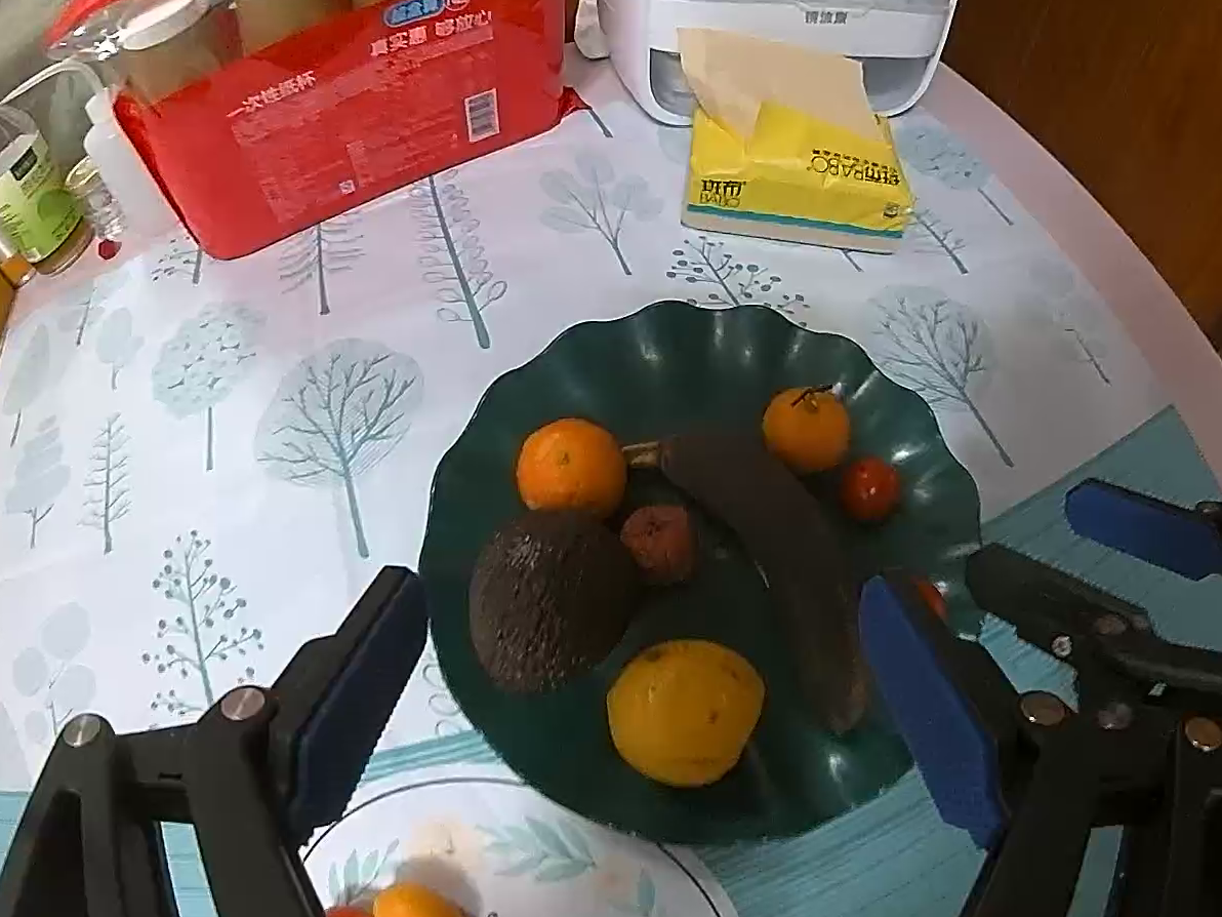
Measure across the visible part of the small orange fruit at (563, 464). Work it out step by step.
Physical size ≈ 4.4 cm
Edge pixels: (517, 459), (626, 472)
Apparent size = √((626 − 517)² + (472 − 459)²) = 110 px
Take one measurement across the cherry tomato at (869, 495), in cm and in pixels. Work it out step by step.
Physical size ≈ 2.9 cm
Edge pixels: (869, 456), (869, 522)
Apparent size = 522 − 456 = 66 px
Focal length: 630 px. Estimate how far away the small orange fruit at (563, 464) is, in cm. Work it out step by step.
Depth = focal length × physical size / apparent size = 630 × 4.4 / 110 = 25.2 cm
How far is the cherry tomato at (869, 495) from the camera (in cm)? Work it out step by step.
Depth = focal length × physical size / apparent size = 630 × 2.9 / 66 = 27.7 cm
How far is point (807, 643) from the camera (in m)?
0.219
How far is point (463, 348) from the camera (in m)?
0.324
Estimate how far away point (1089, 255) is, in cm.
38.2
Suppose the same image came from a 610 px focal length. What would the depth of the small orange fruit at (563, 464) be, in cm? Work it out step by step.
Depth = focal length × physical size / apparent size = 610 × 4.4 / 110 = 24.4 cm
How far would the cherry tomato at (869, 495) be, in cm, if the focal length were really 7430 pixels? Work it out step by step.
Depth = focal length × physical size / apparent size = 7430 × 2.9 / 66 = 326.5 cm
